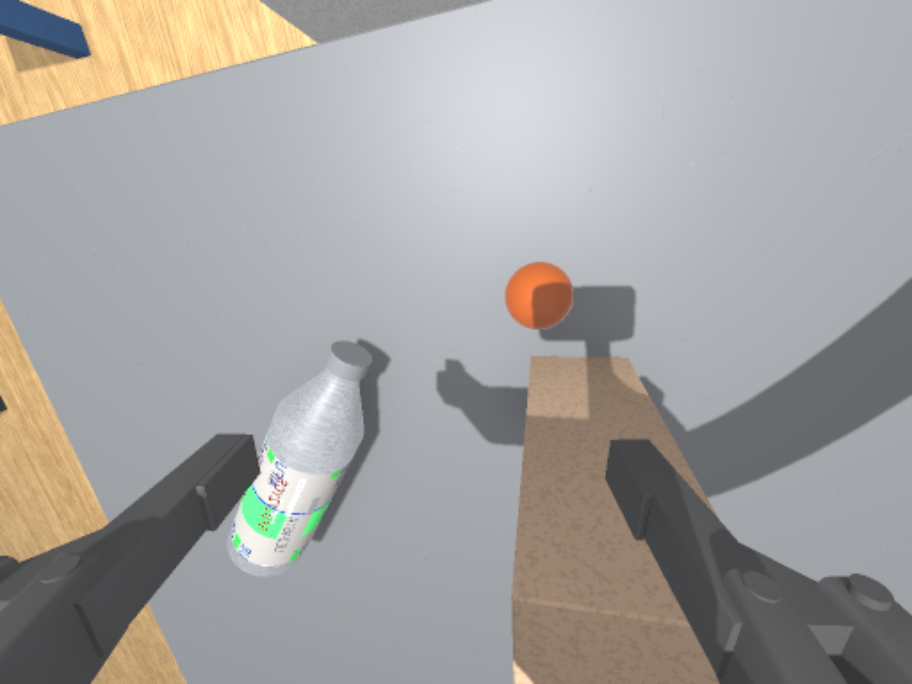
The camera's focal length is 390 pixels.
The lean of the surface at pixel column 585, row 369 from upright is 0 deg.
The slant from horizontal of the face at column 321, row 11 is 90 deg.
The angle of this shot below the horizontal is 68 deg.
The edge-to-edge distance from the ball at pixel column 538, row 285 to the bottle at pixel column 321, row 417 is 4.0 inches.
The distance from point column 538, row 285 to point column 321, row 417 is 6.7 inches.
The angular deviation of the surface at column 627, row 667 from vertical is 90 deg.
